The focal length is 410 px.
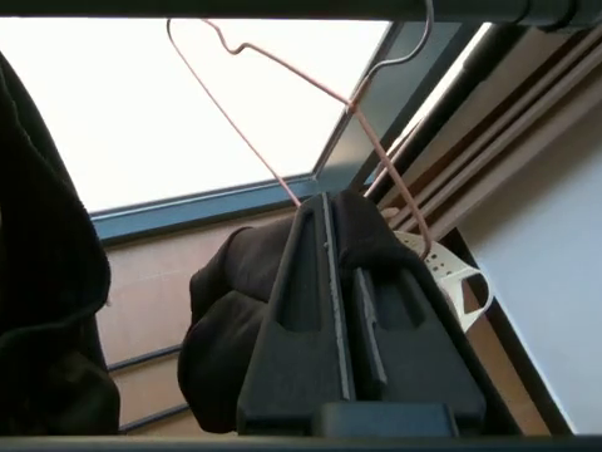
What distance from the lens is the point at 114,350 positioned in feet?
3.76

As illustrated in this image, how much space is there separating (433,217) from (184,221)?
2.804ft

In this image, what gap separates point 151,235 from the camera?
1340 millimetres

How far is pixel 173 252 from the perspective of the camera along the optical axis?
4.381 feet

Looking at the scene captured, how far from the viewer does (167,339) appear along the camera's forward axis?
1193 mm

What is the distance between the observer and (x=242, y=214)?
1.46 m

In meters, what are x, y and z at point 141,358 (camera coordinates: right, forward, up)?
(-0.448, 1.145, -0.371)

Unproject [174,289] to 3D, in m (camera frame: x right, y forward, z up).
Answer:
(-0.392, 1.273, -0.195)

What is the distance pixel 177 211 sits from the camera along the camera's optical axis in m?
1.38

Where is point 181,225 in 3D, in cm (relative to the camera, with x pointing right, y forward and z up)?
(-40.0, 136.8, 0.5)

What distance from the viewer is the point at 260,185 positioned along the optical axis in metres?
1.51

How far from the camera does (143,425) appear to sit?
1073 millimetres

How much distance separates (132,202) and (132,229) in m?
0.11

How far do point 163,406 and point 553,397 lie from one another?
1187 millimetres

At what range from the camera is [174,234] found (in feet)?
4.50
